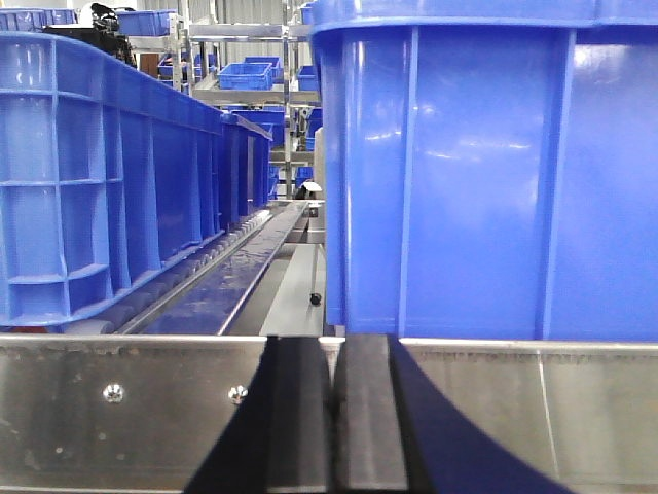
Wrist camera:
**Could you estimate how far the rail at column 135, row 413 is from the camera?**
The depth is 234 mm.

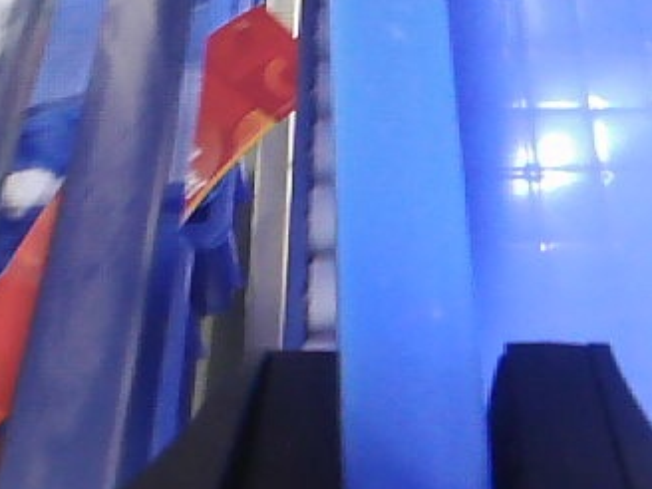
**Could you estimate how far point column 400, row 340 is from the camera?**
The depth is 99 mm.

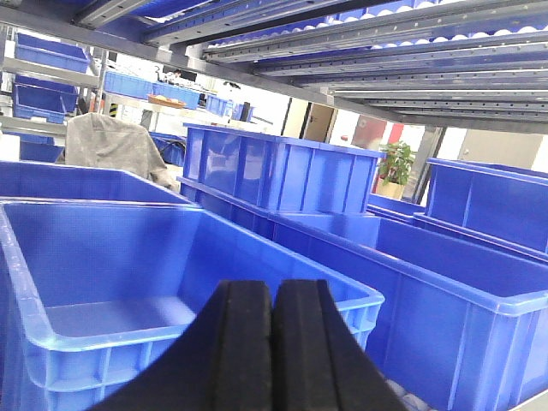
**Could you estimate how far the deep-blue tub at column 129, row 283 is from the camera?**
The depth is 674 mm.

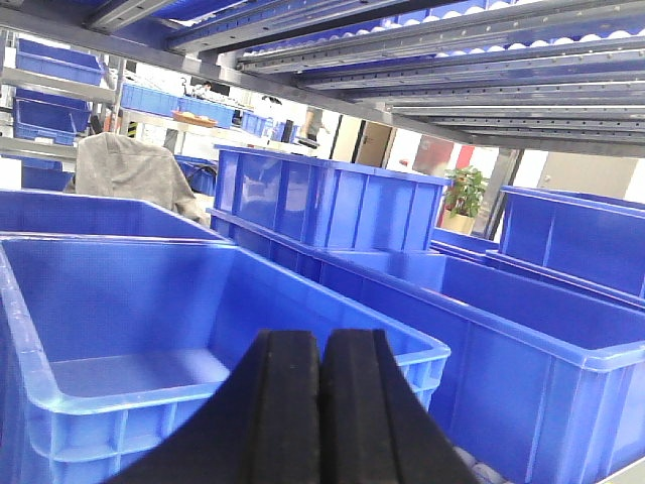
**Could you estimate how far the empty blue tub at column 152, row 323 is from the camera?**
The depth is 672 mm.

